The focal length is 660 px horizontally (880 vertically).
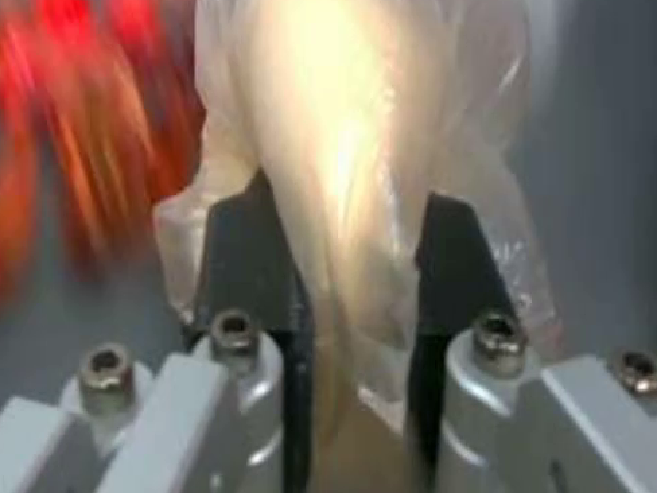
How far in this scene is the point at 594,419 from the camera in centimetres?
7.7

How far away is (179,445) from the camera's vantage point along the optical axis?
73 millimetres

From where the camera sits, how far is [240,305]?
0.332 feet

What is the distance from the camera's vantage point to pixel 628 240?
25.3cm

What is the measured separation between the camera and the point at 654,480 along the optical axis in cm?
7.1

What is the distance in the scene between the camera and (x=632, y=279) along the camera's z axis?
236mm

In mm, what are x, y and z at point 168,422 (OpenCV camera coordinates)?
(-18, 15, 75)

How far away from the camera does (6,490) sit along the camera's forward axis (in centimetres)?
6.9

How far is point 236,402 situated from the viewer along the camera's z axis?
0.085 metres

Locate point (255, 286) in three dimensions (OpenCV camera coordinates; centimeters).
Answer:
(-1.2, 0.5, 10.4)

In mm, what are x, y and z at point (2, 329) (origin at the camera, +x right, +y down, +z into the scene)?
(-112, 21, 218)

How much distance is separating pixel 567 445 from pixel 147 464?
1.87 inches

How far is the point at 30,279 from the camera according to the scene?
0.233m
